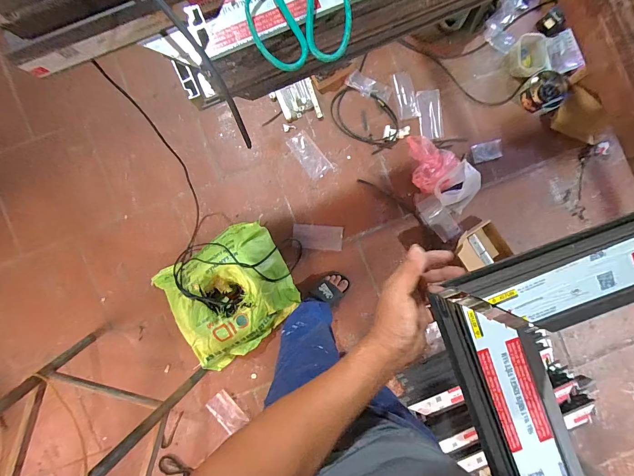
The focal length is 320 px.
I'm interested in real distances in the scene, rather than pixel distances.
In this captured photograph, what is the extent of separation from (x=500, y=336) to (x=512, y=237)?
1079 millimetres

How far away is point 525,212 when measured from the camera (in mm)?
1263

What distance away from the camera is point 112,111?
4.018 ft

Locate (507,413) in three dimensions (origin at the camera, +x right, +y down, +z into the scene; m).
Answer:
(0.215, 0.198, 0.358)

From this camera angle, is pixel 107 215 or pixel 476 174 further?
pixel 107 215

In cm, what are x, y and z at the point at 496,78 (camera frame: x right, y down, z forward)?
(71.9, -63.7, 126.7)

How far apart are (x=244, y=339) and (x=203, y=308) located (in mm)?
180

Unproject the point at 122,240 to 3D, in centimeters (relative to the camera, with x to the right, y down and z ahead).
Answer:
(-75.2, 0.8, 122.4)

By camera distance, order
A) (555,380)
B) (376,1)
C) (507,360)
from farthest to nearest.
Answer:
1. (555,380)
2. (507,360)
3. (376,1)

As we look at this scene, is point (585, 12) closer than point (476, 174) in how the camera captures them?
Yes

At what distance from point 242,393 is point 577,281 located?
3.852 feet

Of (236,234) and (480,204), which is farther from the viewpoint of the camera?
(480,204)

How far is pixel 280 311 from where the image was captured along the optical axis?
3.842 ft

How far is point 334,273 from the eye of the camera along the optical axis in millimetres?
1227

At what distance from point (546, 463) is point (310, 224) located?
95.3cm

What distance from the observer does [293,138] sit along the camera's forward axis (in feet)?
4.050

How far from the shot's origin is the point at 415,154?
1.198 meters

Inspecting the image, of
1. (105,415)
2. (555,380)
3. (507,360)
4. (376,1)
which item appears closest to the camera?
(376,1)

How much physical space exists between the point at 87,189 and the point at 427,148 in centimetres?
130.3

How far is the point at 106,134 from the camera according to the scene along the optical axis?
1.242 meters

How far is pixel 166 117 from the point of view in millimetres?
1254

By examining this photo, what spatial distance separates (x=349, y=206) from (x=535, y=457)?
3.112ft

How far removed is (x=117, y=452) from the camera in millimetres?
749
